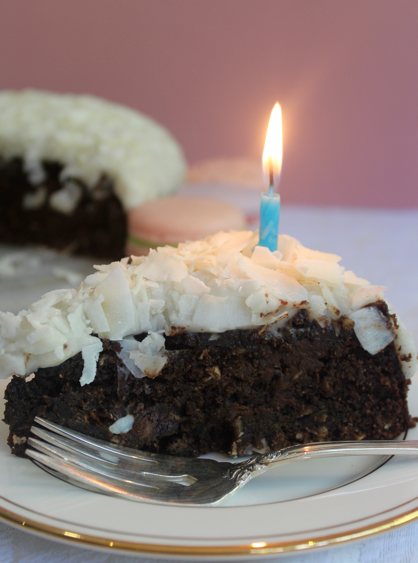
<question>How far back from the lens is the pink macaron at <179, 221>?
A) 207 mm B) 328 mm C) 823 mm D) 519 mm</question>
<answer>B</answer>
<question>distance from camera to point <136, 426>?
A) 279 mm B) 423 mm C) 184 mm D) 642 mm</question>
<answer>C</answer>
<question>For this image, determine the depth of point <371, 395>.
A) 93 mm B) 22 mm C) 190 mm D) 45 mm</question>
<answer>C</answer>
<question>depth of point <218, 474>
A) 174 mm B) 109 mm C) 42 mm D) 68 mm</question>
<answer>A</answer>
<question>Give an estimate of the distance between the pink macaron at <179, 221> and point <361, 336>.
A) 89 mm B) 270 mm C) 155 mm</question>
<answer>C</answer>
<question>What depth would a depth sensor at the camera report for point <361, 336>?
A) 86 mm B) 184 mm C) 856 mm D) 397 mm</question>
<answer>B</answer>
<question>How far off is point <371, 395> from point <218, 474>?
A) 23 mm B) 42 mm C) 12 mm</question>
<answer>B</answer>
